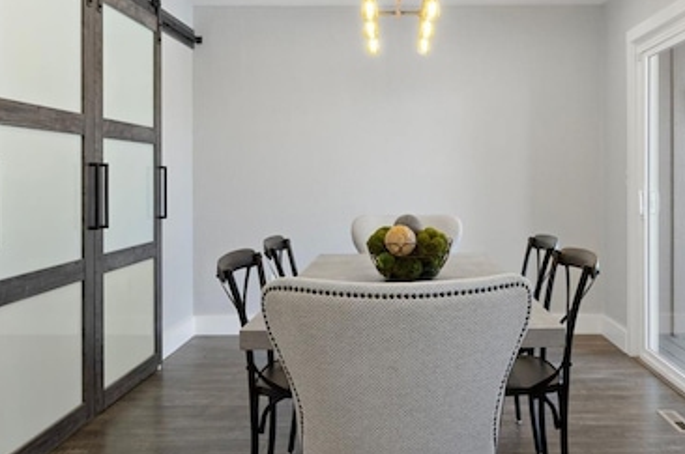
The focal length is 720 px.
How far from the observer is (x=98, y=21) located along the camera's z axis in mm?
3625

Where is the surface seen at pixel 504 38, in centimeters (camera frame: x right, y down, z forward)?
(119, -139, 517)

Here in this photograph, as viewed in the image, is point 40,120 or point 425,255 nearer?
point 425,255

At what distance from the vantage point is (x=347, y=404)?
161 cm

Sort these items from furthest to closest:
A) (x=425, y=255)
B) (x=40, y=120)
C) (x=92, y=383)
(x=92, y=383) > (x=40, y=120) > (x=425, y=255)

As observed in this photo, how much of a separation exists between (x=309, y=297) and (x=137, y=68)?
306 centimetres

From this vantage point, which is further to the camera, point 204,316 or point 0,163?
point 204,316

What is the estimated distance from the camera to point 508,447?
3074 millimetres

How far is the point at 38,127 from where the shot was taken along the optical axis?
303 cm

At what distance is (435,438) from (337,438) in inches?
8.7

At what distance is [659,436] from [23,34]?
3159 millimetres

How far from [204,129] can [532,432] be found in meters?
3.35

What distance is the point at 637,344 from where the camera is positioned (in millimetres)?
4507

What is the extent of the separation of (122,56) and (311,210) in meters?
1.85

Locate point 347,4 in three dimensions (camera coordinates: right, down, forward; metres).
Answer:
(0.04, -1.60, 5.15)

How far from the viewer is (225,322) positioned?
5468mm

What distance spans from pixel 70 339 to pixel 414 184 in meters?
2.72

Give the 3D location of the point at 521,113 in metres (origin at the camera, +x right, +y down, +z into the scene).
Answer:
(1.32, -0.84, 5.19)

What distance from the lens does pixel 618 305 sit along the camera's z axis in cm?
483

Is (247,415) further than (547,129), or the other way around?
(547,129)

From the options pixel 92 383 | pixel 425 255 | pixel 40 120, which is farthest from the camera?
pixel 92 383

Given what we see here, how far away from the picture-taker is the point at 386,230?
8.28 feet

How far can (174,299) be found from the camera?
5.05 metres
